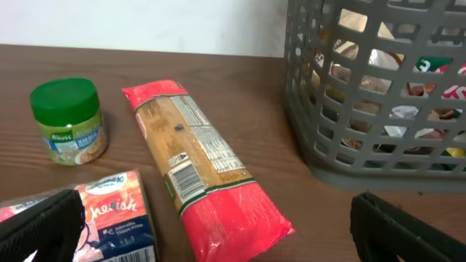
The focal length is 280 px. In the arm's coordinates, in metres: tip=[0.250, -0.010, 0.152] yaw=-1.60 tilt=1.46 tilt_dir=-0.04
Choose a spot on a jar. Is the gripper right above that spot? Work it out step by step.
Jar: at (64, 98)
Spot straight below the gripper: below the image
Gap right in the image ≈ -0.155 m
Gap up in the image ≈ 0.187 m
Image right, in the arm's axes = (cos(yaw), sin(yaw)) = (cos(-1.60), sin(-1.60)) = (-0.029, -1.000)
Image up, in the arm's axes = (-sin(yaw), cos(yaw)) = (1.000, -0.029)
Move = gap right · image right + gap up · image up = -0.155 · (-0.029, -1.000) + 0.187 · (1.000, -0.029) = (0.191, 0.150) m
New position = tip + move = (0.250, -0.010) + (0.191, 0.150) = (0.441, 0.140) m
Distance to move = √(0.191² + 0.150²) = 0.243 m
Lined up (within 0.02 m)? 0.243 ≥ 0.02, so no
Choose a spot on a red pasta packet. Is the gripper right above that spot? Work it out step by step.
Red pasta packet: at (235, 224)
Spot straight below the gripper: below the image
Gap right in the image ≈ 0.025 m
Gap up in the image ≈ 0.084 m
Image right, in the arm's axes = (cos(yaw), sin(yaw)) = (cos(-1.60), sin(-1.60)) = (-0.029, -1.000)
Image up, in the arm's axes = (-sin(yaw), cos(yaw)) = (1.000, -0.029)
Move = gap right · image right + gap up · image up = 0.025 · (-0.029, -1.000) + 0.084 · (1.000, -0.029) = (0.083, -0.027) m
New position = tip + move = (0.250, -0.010) + (0.083, -0.027) = (0.333, -0.037) m
Distance to move = √(0.083² + (-0.027)²) = 0.087 m
Lined up (within 0.02 m)? 0.087 ≥ 0.02, so no
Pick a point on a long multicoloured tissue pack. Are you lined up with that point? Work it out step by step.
Long multicoloured tissue pack: at (118, 237)
Spot straight below the gripper: below the image
Gap right in the image ≈ -0.064 m
Gap up in the image ≈ 0.056 m
Image right, in the arm's axes = (cos(yaw), sin(yaw)) = (cos(-1.60), sin(-1.60)) = (-0.029, -1.000)
Image up, in the arm's axes = (-sin(yaw), cos(yaw)) = (1.000, -0.029)
Move = gap right · image right + gap up · image up = -0.064 · (-0.029, -1.000) + 0.056 · (1.000, -0.029) = (0.058, 0.062) m
New position = tip + move = (0.250, -0.010) + (0.058, 0.062) = (0.308, 0.052) m
Distance to move = √(0.058² + 0.062²) = 0.085 m
Lined up (within 0.02 m)? 0.085 ≥ 0.02, so no
